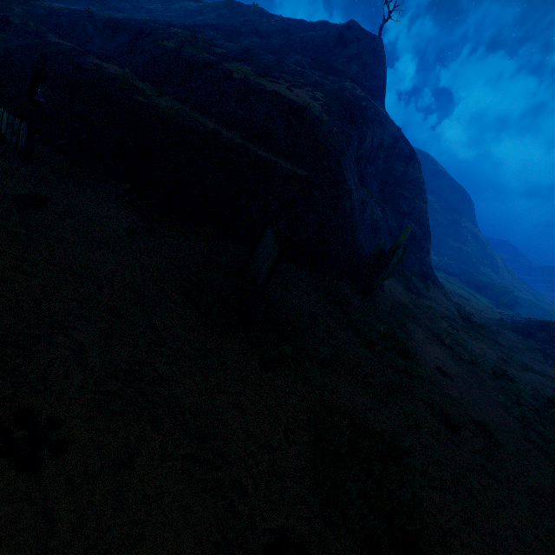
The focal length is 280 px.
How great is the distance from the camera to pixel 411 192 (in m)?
29.8

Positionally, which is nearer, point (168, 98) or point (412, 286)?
point (168, 98)

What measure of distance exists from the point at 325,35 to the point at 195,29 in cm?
1450

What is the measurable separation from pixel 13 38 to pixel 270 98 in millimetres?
15169

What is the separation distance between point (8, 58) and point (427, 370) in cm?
2207

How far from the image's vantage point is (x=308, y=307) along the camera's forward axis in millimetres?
9758

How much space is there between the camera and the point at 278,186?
12.6 metres

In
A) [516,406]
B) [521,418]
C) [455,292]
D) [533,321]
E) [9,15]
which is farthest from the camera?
[455,292]

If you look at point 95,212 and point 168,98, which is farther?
point 168,98

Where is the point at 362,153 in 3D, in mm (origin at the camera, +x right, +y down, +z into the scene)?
(7436, -10757, 24156)

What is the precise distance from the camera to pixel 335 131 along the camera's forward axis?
1798cm

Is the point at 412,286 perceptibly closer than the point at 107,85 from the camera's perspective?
No

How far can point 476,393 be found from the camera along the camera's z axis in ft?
33.9

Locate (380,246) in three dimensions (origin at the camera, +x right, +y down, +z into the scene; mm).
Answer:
(5265, -1577, 14219)

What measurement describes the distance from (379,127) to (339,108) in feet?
21.9

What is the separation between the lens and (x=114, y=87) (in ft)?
38.2

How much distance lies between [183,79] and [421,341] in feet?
61.2

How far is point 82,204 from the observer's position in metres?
7.93

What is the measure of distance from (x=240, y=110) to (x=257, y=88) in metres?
1.83

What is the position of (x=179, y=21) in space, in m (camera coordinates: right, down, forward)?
(-10.87, -28.29, 30.64)

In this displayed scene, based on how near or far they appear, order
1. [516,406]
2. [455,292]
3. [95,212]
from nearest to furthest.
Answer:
[95,212]
[516,406]
[455,292]

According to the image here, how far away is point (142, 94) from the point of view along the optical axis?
11.9 meters

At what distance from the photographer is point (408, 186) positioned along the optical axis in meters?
29.5
